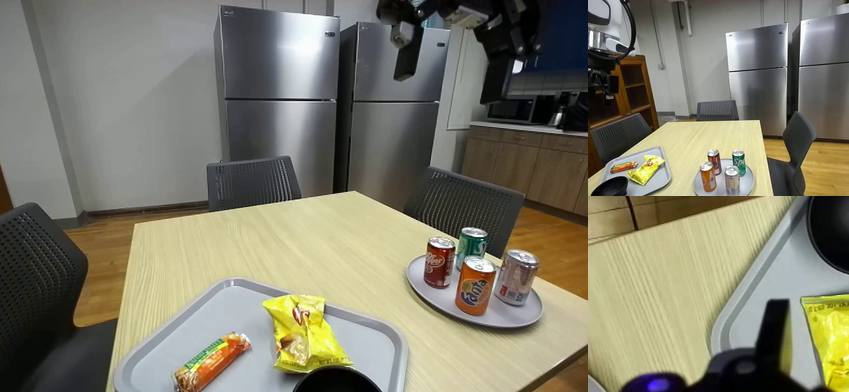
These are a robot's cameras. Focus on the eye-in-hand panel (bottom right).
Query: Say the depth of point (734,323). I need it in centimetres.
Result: About 57.7 cm from the camera.
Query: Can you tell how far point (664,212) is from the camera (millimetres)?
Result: 1283 mm from the camera.
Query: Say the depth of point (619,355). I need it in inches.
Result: It's about 23.1 in away.
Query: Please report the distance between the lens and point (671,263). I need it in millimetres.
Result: Roughly 567 mm.
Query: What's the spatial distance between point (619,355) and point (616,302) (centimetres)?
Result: The distance is about 6.0 cm.
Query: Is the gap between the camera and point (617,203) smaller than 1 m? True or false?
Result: False.
